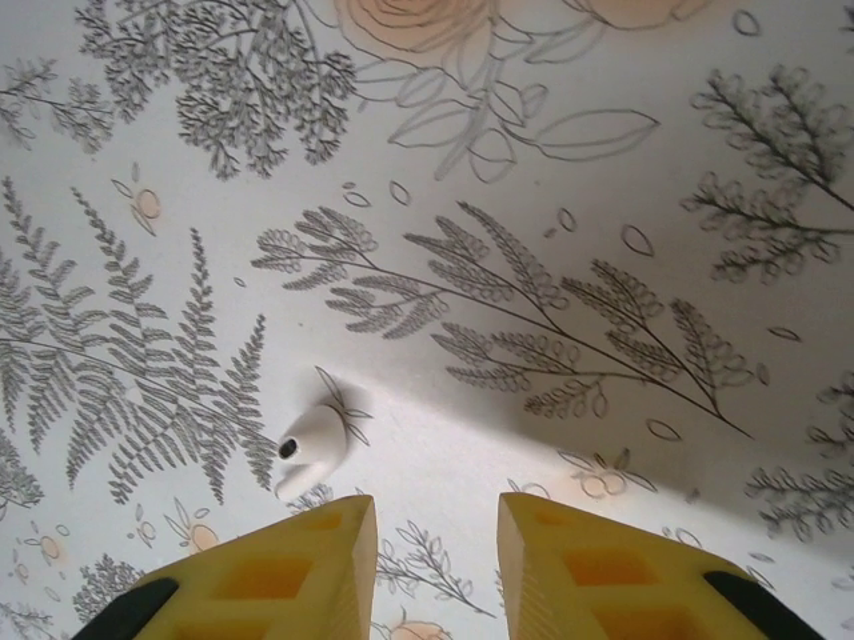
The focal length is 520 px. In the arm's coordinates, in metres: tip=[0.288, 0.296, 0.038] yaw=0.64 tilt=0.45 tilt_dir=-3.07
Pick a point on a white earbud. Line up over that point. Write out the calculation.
White earbud: pixel (312, 446)
Going straight down, the gripper lands at: (479, 457)
Offset right in the picture ≈ -0.039 m
Offset up in the picture ≈ 0.000 m
Picture right, in the arm's axes = (cos(yaw), sin(yaw)) = (cos(0.64), sin(0.64)) = (0.802, 0.597)
Picture up, in the arm's axes = (-sin(yaw), cos(yaw)) = (-0.597, 0.802)
Move = offset right × picture right + offset up × picture up = -0.039 × (0.802, 0.597) + 0.000 × (-0.597, 0.802) = (-0.031, -0.023) m
Target = tip + move = (0.288, 0.296) + (-0.031, -0.023) = (0.257, 0.273) m
Length of the move = √((-0.031)² + (-0.023)²) = 0.039 m
Already lined up (within 0.02 m)? 0.039 ≥ 0.02, so no
